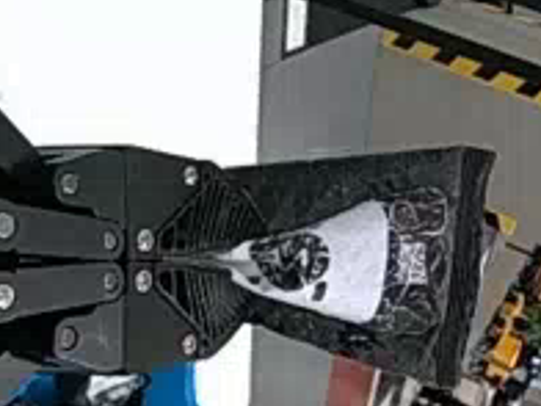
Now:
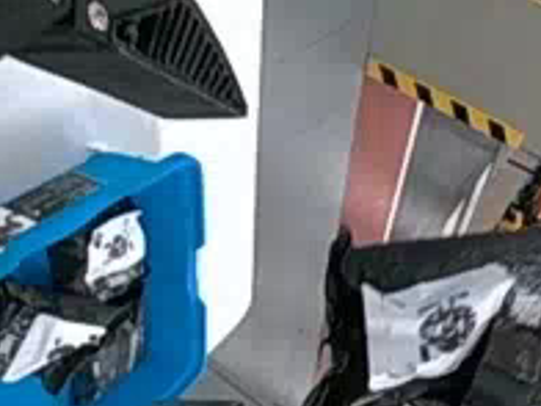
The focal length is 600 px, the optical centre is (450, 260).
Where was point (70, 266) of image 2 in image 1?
[73, 383]
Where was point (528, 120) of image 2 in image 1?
[520, 206]
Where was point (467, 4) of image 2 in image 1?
[456, 103]
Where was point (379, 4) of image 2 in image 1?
[373, 106]
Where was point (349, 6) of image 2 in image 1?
[344, 110]
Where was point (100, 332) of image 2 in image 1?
out of view
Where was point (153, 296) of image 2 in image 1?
out of view
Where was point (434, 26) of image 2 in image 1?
[426, 124]
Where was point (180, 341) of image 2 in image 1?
out of view
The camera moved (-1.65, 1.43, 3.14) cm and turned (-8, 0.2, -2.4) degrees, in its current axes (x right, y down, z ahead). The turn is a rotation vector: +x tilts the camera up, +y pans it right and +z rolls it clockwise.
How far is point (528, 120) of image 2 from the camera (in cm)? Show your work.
Match in image 1: (520, 206)
Lens distortion: small
Without the rotation = (520, 206) rotated by (8, -0.2, 2.4) degrees = (523, 123)
Parallax in x = 523 - 528 = -5 px, too small to triangulate
Depth ≈ 255.8 cm
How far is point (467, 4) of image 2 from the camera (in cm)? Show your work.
Match in image 1: (456, 103)
Lens distortion: small
Without the rotation = (456, 103) rotated by (8, -0.2, 2.4) degrees = (463, 10)
Parallax in y = 10 - 4 = 6 px, too small to triangulate
Depth ≈ 236.3 cm
